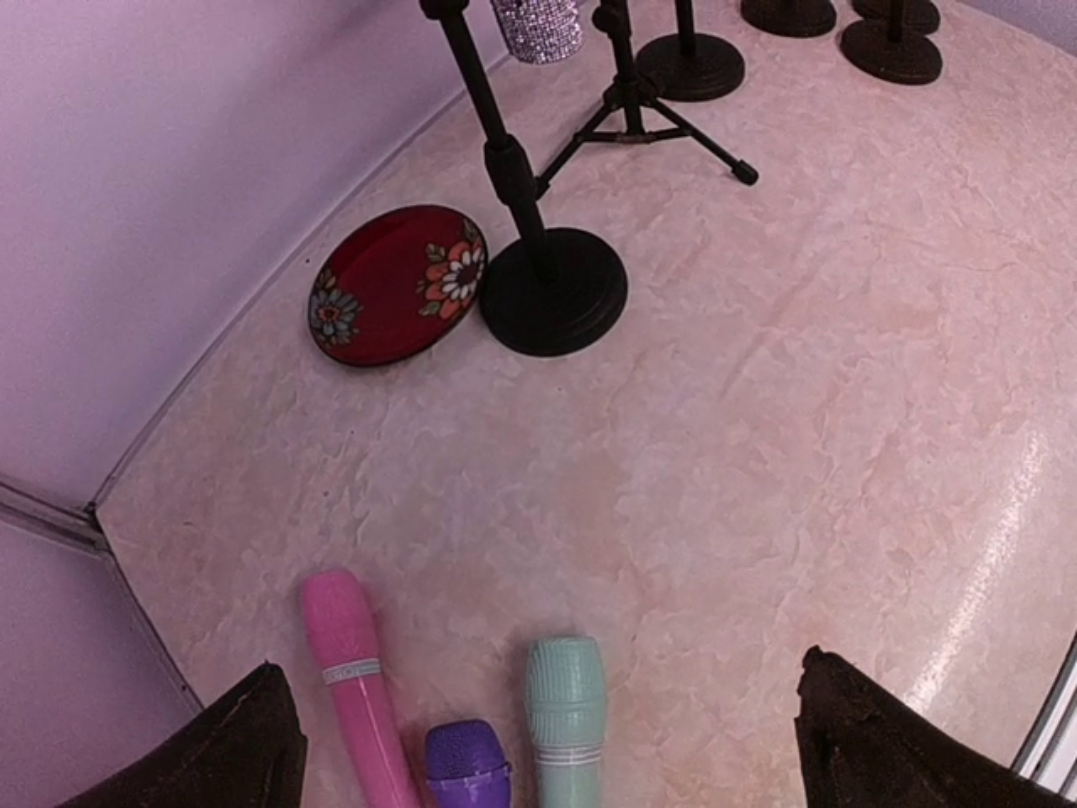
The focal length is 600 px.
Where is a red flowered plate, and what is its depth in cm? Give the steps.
Pixel: (397, 285)
Edges: (309, 329), (484, 241)
Size in pixels = √((484 - 309)² + (329 - 241)²) = 196 px
Physical size ≈ 16.0 cm
Distance = focal length × physical size / size in pixels = 600 × 16.0 / 196 = 49.0 cm
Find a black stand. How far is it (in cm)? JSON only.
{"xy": [556, 287], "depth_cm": 42.2}
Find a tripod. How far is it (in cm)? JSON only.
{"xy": [633, 91], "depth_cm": 42.5}
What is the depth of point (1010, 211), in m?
0.379
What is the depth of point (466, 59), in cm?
25.4
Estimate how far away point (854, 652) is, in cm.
29.1
